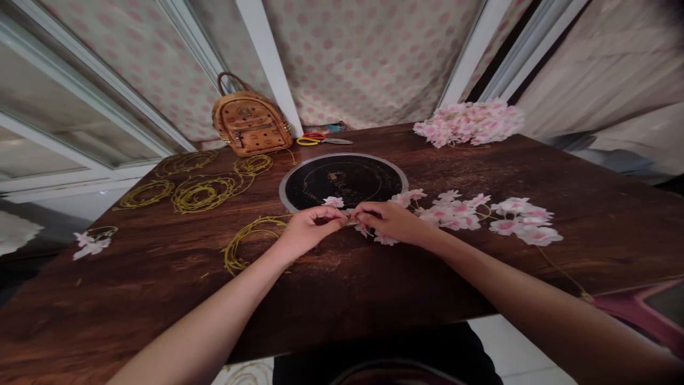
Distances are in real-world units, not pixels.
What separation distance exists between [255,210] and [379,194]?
0.929ft

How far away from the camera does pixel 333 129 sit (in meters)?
0.719

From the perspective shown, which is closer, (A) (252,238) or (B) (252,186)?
(A) (252,238)

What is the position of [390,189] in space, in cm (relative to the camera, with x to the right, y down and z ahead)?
(13.1, -0.2, 38.8)

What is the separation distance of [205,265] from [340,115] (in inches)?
30.53

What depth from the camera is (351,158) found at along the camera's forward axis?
500 millimetres

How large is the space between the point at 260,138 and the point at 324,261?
1.551 feet

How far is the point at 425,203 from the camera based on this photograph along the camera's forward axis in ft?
1.186

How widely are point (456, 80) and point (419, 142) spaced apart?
340mm

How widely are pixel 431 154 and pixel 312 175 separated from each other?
347 millimetres

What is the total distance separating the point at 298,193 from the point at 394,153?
327 mm

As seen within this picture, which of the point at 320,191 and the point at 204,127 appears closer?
the point at 320,191

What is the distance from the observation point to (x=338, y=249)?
29.0 cm

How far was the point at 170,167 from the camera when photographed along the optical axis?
551 mm

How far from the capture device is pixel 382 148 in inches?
20.71

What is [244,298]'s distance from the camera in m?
0.200

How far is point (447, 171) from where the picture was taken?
41.6cm

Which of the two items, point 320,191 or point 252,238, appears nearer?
point 252,238

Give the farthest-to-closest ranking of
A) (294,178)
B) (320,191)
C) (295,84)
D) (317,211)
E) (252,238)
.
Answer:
(295,84) → (294,178) → (320,191) → (252,238) → (317,211)

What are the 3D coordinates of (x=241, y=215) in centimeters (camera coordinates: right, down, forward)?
(-20.4, 7.3, 36.7)

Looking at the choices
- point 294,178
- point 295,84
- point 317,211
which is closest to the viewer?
point 317,211

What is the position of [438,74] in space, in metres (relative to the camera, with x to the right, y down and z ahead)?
(0.370, -0.549, 0.593)

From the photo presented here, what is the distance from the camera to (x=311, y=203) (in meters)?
0.381
